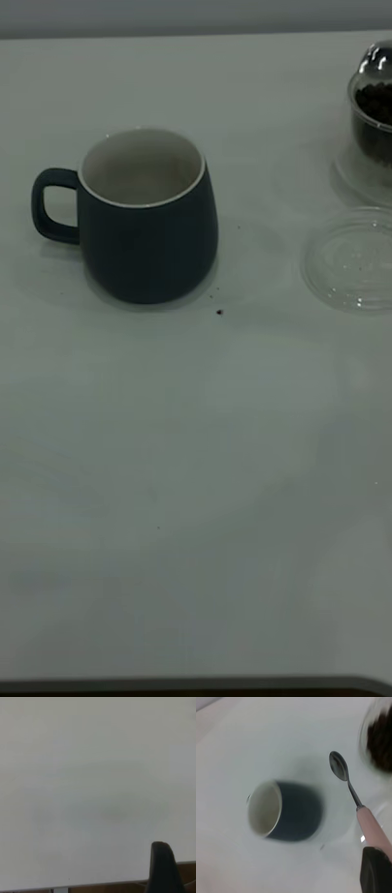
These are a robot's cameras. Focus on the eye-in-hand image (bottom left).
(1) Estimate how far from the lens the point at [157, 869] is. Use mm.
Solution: 100mm
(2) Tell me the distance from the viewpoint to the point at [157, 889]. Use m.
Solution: 0.088m
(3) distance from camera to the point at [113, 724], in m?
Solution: 0.574m
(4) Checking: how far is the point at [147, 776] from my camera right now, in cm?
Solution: 52.0cm
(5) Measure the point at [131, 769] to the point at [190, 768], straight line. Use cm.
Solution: 11.1cm
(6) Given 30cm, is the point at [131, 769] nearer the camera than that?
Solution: no
